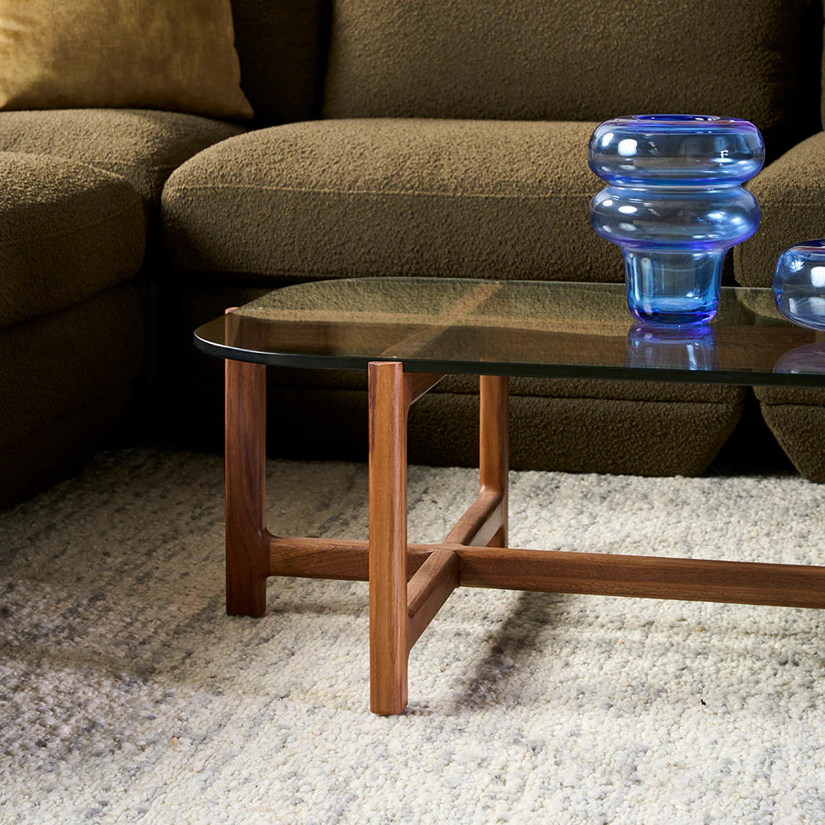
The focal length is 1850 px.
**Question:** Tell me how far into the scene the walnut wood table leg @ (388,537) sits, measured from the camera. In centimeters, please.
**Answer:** 201.9 cm

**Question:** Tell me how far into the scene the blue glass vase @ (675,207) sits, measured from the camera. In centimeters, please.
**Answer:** 206.3 cm

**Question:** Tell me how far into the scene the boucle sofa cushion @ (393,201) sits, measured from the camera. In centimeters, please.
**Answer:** 277.8 cm

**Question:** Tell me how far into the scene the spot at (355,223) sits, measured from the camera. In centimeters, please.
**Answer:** 279.4 cm

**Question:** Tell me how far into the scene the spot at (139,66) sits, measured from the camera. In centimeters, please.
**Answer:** 323.9 cm

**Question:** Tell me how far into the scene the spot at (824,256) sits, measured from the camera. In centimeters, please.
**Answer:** 202.8 cm

